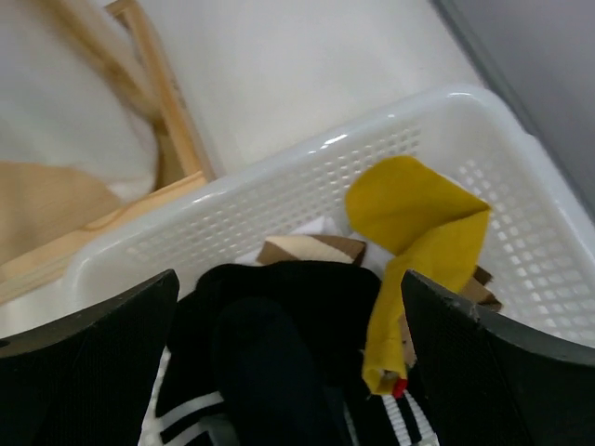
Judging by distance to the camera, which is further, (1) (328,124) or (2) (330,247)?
(1) (328,124)

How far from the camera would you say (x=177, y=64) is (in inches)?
16.40

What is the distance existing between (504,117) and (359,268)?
15.5 cm

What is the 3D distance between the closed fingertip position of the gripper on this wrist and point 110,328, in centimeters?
7.1

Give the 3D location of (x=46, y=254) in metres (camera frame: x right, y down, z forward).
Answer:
(-0.229, 0.026, 0.329)

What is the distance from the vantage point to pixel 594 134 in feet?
1.085

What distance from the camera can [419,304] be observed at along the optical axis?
128mm

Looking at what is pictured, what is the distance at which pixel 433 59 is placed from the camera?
0.382 m

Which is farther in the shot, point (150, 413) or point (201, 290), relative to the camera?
point (201, 290)

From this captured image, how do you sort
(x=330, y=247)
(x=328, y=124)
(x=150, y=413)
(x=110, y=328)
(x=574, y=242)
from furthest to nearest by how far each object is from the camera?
1. (x=328, y=124)
2. (x=330, y=247)
3. (x=150, y=413)
4. (x=574, y=242)
5. (x=110, y=328)

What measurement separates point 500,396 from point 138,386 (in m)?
0.100

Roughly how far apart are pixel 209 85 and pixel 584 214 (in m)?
0.365

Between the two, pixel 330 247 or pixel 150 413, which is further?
pixel 330 247

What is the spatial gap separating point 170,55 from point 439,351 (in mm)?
434

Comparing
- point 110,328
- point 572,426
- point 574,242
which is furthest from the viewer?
point 574,242

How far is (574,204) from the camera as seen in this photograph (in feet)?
0.774

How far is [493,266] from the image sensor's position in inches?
12.02

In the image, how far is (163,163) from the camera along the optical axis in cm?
36.0

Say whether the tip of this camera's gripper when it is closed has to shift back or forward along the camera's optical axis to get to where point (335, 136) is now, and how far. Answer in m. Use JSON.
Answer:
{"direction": "forward", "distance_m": 0.114}

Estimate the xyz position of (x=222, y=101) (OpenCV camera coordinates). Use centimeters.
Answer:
(-8.2, -13.7, 39.9)

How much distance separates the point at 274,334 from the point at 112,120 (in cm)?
19.9

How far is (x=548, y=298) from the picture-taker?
0.270 meters

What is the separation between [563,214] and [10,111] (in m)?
0.329

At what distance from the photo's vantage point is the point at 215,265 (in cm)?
34.4

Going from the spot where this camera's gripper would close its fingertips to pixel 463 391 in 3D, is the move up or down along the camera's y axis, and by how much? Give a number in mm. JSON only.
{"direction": "down", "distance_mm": 24}

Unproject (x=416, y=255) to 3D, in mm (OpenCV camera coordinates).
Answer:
(87, 22, 265)

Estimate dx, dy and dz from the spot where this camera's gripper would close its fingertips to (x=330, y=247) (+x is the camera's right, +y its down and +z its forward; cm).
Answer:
(3.3, -0.1, 17.6)
